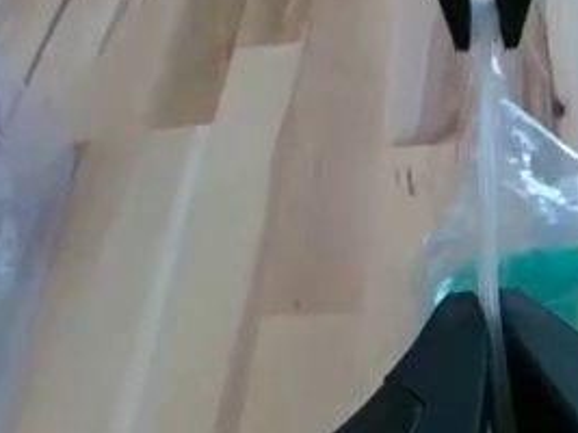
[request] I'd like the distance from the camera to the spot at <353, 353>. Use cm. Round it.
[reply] 27 cm
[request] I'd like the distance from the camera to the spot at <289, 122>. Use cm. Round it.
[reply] 35 cm
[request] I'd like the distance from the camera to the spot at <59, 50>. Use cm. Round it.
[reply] 45 cm
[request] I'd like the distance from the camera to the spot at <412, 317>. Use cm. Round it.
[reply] 27 cm
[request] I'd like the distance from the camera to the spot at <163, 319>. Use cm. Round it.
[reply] 31 cm
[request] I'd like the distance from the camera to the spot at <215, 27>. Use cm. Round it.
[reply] 41 cm
